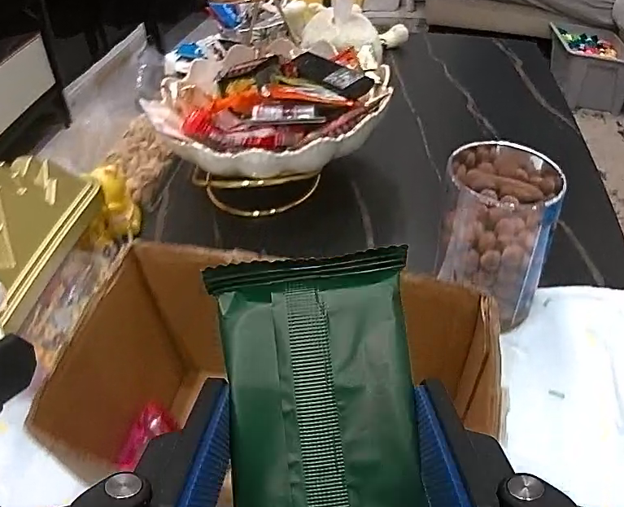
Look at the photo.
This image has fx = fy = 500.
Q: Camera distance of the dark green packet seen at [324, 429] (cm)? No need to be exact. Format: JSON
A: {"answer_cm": 11}
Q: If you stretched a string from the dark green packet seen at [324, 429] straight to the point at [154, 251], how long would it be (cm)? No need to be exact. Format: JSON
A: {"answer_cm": 23}
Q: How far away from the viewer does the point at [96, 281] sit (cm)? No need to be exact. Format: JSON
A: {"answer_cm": 47}
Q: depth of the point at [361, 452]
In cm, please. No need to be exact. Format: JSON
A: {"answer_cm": 11}
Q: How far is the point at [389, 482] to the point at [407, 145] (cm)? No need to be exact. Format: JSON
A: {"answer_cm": 59}
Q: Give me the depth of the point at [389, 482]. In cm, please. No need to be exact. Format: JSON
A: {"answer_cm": 10}
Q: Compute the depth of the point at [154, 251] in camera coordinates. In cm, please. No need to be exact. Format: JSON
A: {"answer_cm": 31}
